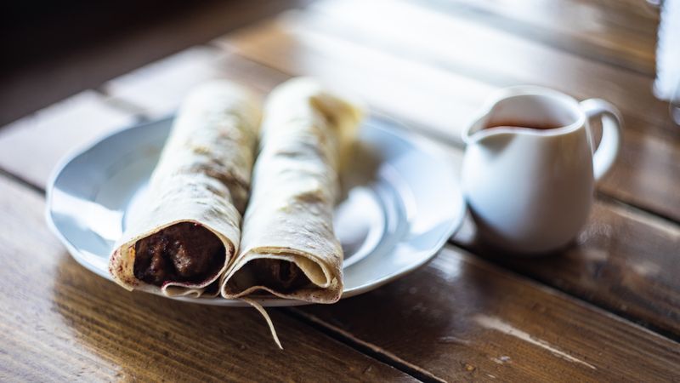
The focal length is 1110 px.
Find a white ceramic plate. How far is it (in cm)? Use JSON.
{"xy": [366, 216], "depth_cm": 60.8}
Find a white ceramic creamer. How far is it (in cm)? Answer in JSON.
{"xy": [535, 166], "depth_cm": 56.2}
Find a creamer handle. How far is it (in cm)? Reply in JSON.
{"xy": [607, 134], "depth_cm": 59.9}
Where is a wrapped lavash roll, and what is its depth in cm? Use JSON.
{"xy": [296, 197], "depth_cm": 55.3}
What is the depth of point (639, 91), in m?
0.757
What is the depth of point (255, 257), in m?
0.514
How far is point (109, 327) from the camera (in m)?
0.532
